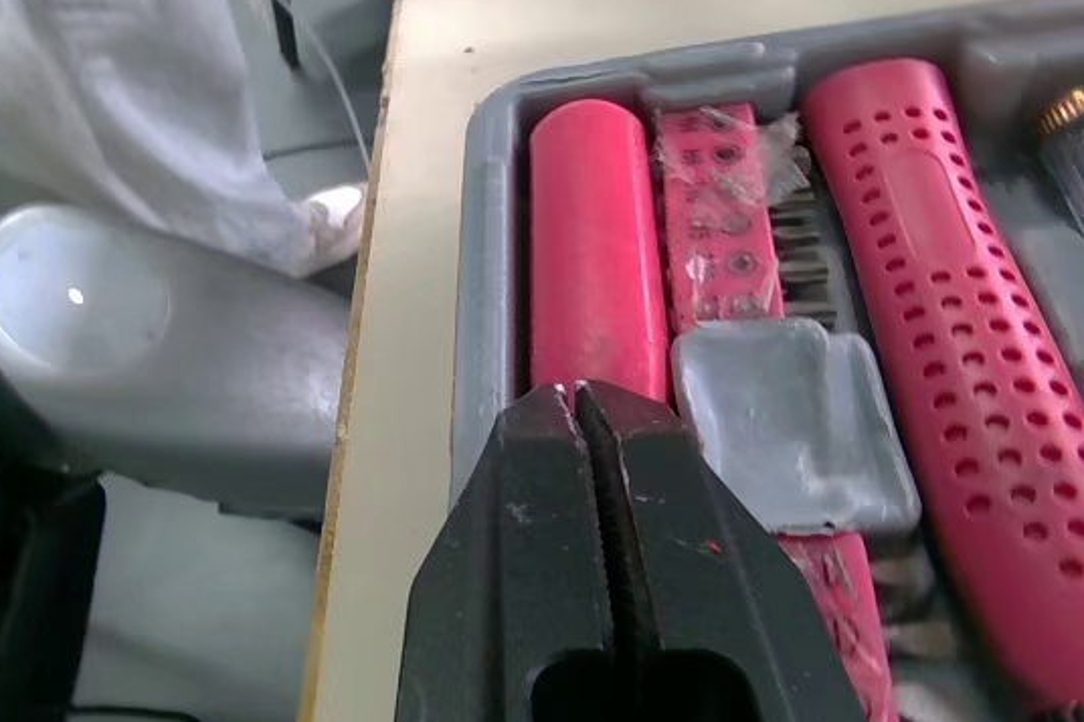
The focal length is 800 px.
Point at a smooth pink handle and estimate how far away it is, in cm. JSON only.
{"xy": [1026, 510], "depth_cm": 9.4}
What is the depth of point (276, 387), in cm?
29.8
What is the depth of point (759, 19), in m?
0.167
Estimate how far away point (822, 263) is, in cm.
12.5
